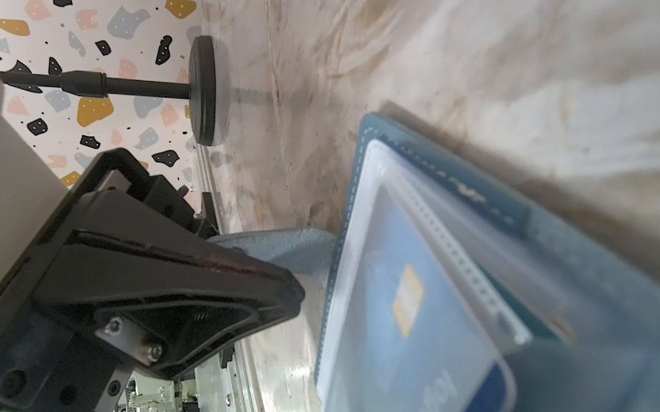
Measured from the camera, is the point at x=582, y=53 farther than the point at x=78, y=394?
[A] Yes [B] No
=> [B]
Range to the point at x=509, y=183?
[A] 1.2in [B] 1.8in [C] 4.4in [D] 2.8in
=> [D]
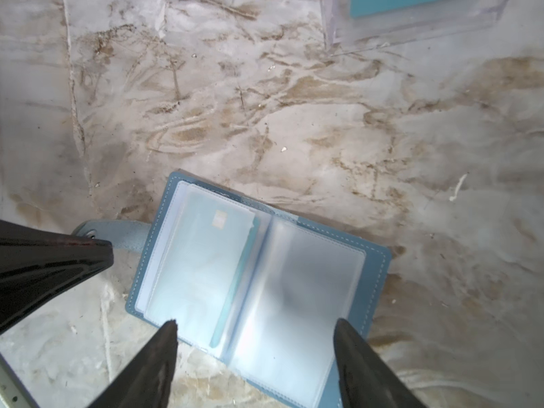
Range to the point at x=164, y=300?
[A] 6.1in [B] 9.6in
=> [A]
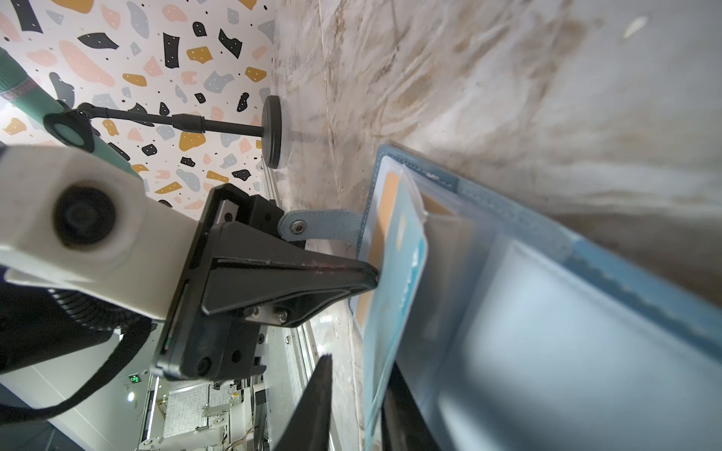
Range to the point at x=109, y=89?
[A] 18.5in [B] 30.4in
=> [A]
